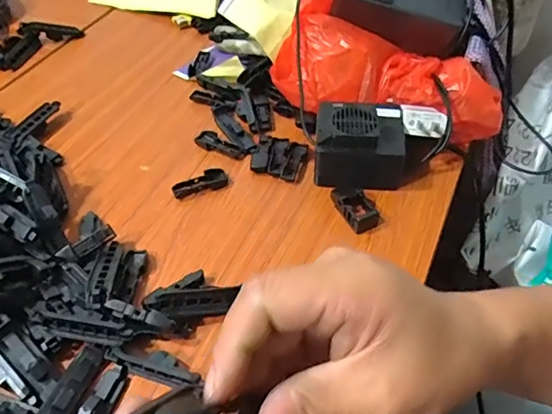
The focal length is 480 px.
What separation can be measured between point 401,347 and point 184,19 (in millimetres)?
580

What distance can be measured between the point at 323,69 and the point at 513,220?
0.344 metres

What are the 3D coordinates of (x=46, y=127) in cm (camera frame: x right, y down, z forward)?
(-24.2, -8.4, 50.8)

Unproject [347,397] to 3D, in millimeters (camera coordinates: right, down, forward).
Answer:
(24, 65, 164)

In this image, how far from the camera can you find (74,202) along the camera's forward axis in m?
0.435

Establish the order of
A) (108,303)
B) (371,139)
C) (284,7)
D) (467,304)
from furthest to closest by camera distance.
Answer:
(284,7), (371,139), (108,303), (467,304)

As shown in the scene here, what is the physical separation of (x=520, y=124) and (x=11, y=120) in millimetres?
572

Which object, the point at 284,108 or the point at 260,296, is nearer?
the point at 260,296

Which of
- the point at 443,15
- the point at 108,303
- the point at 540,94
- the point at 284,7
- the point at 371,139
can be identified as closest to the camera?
the point at 108,303

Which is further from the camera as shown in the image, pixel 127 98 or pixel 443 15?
pixel 127 98

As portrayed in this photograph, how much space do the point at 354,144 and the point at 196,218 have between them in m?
0.150

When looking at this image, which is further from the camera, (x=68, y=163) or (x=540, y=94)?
(x=540, y=94)

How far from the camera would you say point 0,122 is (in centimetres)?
49.9

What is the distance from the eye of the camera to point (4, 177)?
0.393m

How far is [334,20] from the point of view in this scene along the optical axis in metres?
0.471

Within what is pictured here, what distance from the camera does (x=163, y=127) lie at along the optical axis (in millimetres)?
505

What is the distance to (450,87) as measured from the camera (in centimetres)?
46.9

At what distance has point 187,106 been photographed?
0.526 metres

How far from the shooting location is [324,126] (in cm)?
42.3

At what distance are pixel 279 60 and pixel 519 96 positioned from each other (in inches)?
12.64

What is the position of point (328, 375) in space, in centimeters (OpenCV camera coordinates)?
(1.8, 5.9, 16.8)

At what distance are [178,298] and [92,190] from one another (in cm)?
16.5

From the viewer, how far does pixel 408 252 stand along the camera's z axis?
0.397 metres
